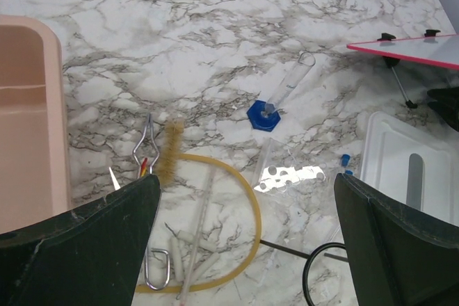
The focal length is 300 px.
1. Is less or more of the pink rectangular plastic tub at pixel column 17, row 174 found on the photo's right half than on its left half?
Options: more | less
less
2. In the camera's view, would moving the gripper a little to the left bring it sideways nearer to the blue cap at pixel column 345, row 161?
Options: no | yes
no
